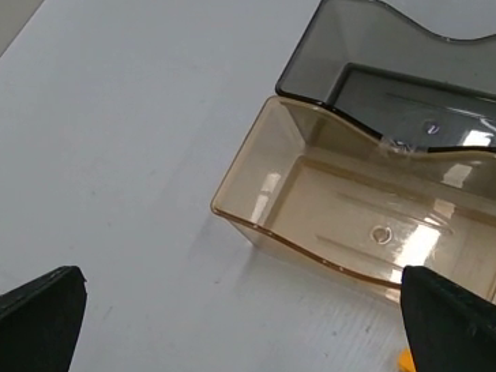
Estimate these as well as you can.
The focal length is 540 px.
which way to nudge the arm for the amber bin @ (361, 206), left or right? right
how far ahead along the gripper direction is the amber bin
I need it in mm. approx. 139 mm
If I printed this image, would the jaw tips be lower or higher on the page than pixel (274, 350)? higher
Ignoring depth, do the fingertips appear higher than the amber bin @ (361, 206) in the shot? no
